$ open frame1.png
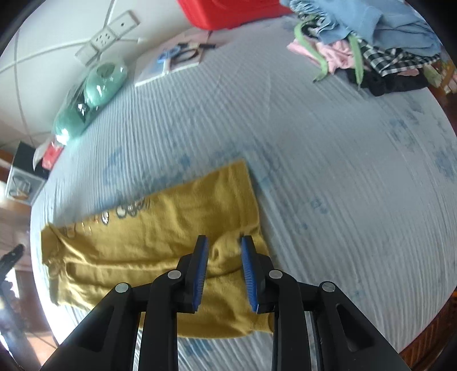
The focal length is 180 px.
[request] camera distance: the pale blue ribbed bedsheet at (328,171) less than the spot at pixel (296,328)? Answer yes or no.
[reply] No.
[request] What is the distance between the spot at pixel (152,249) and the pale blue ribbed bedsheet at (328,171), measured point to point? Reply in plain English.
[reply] Straight line: 22 cm.
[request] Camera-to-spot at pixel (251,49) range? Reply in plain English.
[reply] Maybe 25 cm.
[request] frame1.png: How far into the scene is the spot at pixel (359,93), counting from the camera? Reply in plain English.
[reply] I'd estimate 17 cm.
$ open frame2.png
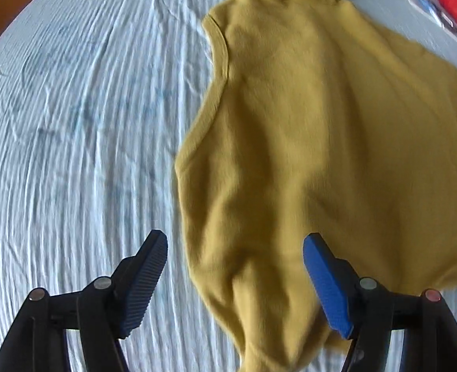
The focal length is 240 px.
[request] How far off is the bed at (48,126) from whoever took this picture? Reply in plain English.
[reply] That's 19 cm.
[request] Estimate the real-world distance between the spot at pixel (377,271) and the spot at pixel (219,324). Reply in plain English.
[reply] Straight line: 13 cm.
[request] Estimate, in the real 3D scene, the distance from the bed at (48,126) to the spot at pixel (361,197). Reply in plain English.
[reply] About 29 cm apart.
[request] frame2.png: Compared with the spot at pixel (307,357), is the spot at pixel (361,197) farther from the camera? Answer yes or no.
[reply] Yes.
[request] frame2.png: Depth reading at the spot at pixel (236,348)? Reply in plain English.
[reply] 15 cm from the camera.
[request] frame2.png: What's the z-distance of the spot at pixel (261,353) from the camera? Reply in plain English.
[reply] 13 cm.
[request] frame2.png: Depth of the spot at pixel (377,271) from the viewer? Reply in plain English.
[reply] About 16 cm from the camera.
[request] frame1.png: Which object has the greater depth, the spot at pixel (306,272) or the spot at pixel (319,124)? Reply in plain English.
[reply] Farther: the spot at pixel (319,124)
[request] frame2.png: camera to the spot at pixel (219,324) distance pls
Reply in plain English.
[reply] Depth: 15 cm.
